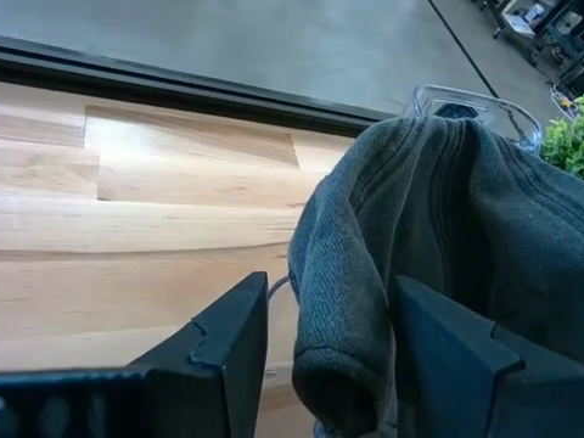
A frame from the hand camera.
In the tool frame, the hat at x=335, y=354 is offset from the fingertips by 0 centimeters left, 1 centimeter down and 2 centimeters back.
